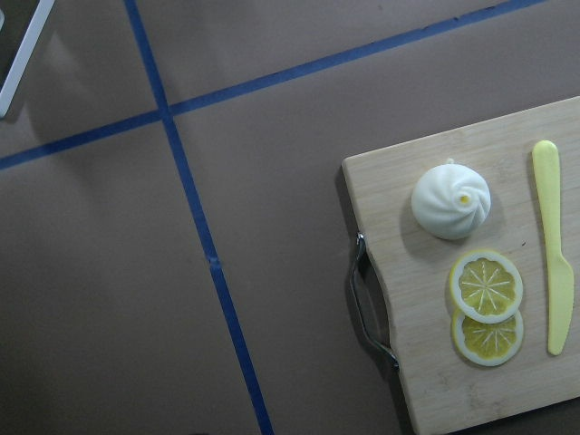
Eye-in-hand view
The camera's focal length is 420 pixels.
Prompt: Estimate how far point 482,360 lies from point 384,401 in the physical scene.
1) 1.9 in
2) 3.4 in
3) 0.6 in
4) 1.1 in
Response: 2)

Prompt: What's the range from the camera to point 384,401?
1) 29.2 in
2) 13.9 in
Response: 2)

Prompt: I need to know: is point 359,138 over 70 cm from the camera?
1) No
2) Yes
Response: 1)

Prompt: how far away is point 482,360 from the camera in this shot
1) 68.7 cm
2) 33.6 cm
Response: 2)

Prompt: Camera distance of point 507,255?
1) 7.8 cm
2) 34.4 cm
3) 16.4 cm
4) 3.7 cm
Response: 2)

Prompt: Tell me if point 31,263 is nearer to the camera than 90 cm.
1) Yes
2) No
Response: 1)

